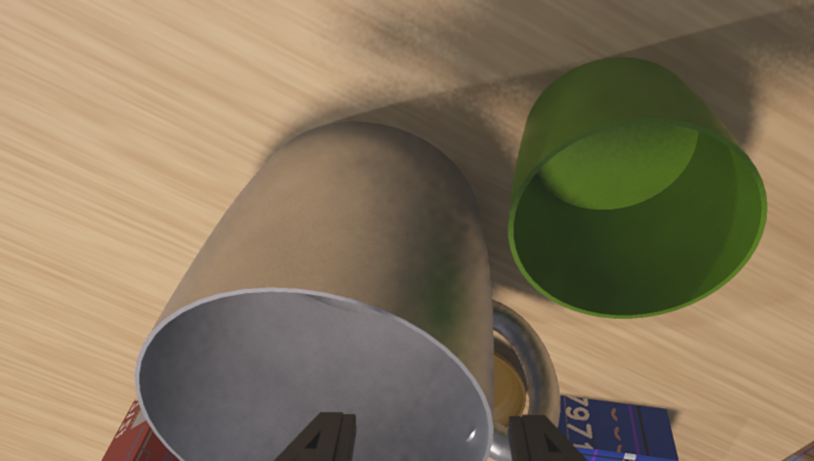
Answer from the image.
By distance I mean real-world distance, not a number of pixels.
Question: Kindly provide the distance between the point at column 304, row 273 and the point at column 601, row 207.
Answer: approx. 4.6 in

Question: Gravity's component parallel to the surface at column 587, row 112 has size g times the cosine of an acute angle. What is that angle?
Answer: approx. 4°

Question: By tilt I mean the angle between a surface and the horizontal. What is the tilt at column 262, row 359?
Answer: approx. 87°

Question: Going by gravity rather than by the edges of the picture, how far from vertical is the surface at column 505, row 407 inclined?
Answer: approx. 53°

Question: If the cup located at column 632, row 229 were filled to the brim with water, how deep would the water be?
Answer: approx. 1.8 in

